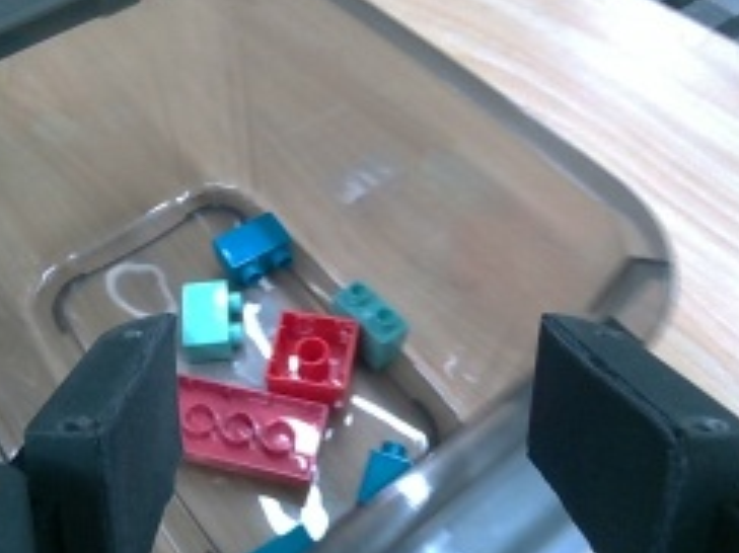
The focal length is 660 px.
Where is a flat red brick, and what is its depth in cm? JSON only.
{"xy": [250, 429], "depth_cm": 25.6}
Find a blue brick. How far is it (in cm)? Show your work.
Location: (253, 244)
Opposite edges: (224, 265), (285, 231)
Span in the image = √((285 − 224)² + (265 − 231)²) = 70 px
Real span ≈ 3.2 cm
Distance from the camera = focal length × real span / span in the image = 660 × 3.2 / 70 = 30.2 cm
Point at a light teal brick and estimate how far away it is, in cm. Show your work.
Location: (208, 320)
Opposite edges: (211, 281), (211, 360)
Span in the image = 360 − 281 = 79 px
Real span ≈ 3.4 cm
Distance from the camera = focal length × real span / span in the image = 660 × 3.4 / 79 = 28.4 cm
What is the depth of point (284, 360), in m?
0.266
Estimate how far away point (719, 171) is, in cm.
33.7
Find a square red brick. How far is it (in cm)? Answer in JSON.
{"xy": [314, 357], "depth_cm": 26.8}
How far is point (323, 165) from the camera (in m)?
0.274
